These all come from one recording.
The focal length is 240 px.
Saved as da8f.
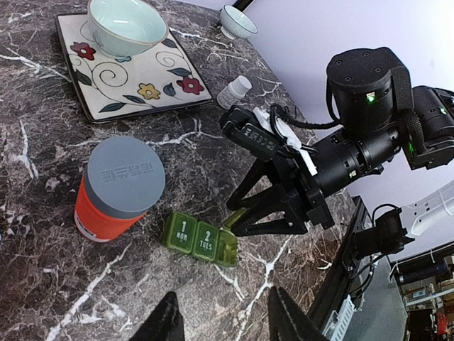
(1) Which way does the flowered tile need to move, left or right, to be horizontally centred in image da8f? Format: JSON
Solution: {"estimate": "right"}
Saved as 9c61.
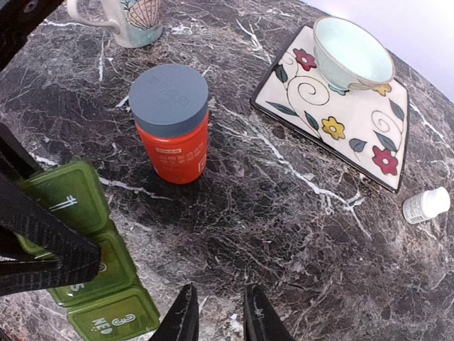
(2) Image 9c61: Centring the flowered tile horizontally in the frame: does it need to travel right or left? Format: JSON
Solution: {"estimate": "left"}
